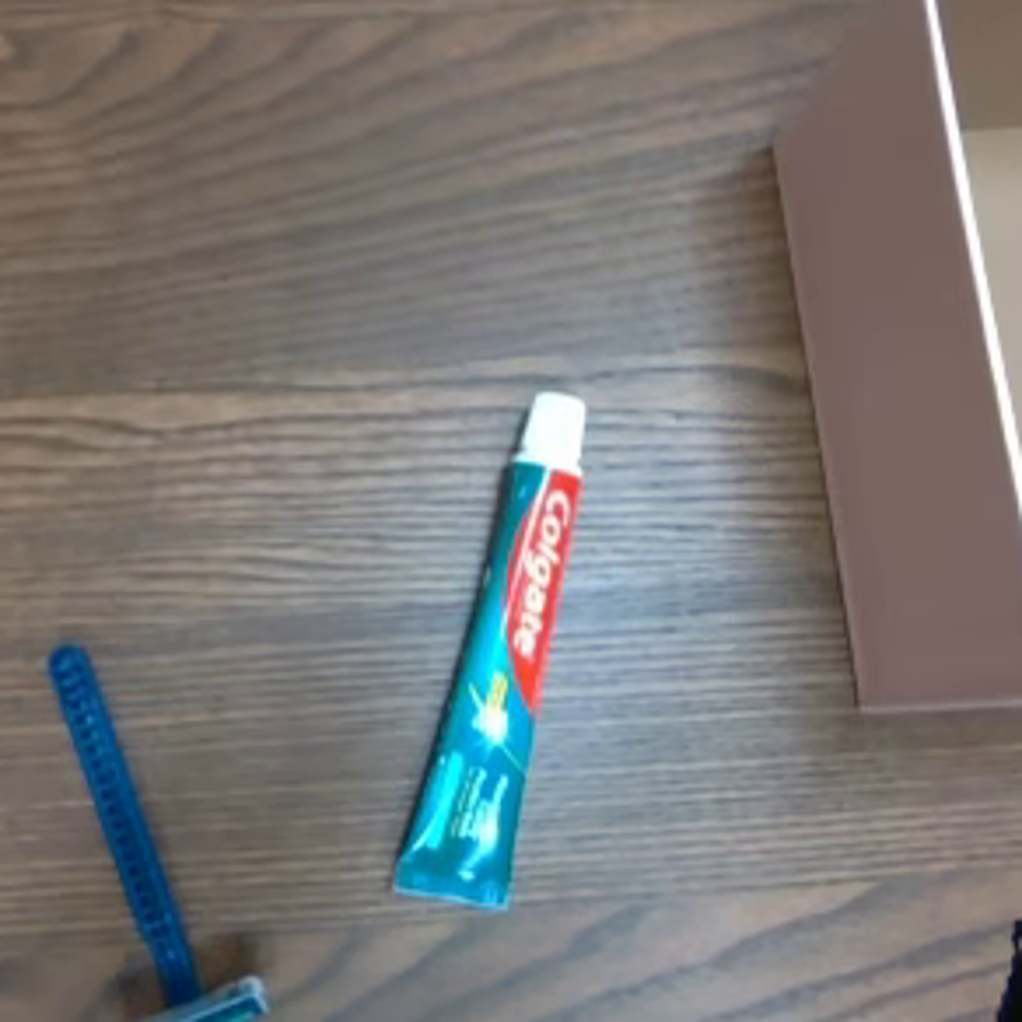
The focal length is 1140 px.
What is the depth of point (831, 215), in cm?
32.7
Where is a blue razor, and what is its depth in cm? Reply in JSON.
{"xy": [197, 1016], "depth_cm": 29.7}
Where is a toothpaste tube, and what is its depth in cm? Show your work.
Location: (456, 866)
Endpoints: (449, 897), (539, 394)
Size in the image = sqrt((539 - 449)^2 + (897 - 394)^2) = 511 px
Real size: about 14.4 cm
Depth = focal length * real size / size in the image = 1140 * 14.4 / 511 = 32.1 cm
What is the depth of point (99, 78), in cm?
36.0
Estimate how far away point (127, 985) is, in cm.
31.4
